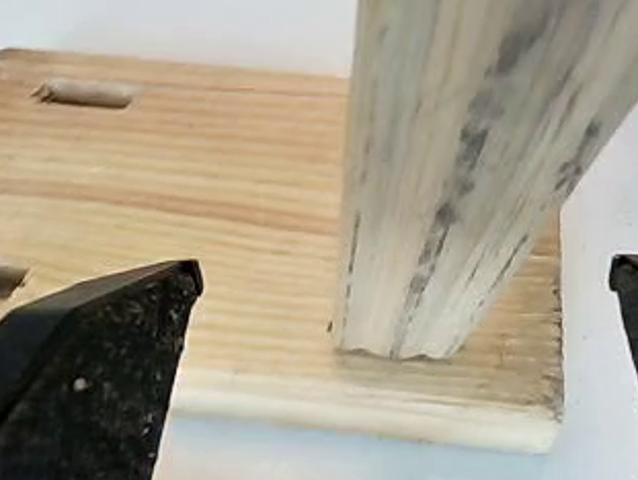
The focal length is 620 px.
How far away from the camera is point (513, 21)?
73 mm

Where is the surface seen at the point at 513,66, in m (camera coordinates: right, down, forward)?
(0.026, -0.023, 0.079)

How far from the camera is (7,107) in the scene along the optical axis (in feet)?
0.791

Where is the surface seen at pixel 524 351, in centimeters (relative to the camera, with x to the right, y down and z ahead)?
(5.8, 3.1, 16.9)

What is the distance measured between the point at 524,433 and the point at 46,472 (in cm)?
13.4

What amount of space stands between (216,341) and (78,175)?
0.081 m

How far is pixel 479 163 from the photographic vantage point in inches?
3.75

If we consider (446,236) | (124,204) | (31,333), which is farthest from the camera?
(124,204)

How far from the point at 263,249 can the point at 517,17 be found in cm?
13.6

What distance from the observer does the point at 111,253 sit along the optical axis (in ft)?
0.653

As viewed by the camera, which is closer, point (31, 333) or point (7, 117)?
point (31, 333)

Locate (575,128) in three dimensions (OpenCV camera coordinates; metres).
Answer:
(0.037, -0.016, 0.086)

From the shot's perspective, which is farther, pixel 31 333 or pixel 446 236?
pixel 446 236

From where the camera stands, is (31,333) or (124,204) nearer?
(31,333)

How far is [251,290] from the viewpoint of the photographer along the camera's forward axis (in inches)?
7.51

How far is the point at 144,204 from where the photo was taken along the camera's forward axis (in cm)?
21.1

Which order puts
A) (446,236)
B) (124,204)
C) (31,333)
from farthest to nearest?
(124,204), (446,236), (31,333)

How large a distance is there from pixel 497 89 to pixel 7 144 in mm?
198

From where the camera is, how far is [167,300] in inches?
3.71

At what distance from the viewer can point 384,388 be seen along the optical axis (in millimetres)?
169

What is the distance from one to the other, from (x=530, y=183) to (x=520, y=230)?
0.048 feet

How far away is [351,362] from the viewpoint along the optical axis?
175 mm

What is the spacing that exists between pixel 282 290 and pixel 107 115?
10.1 centimetres
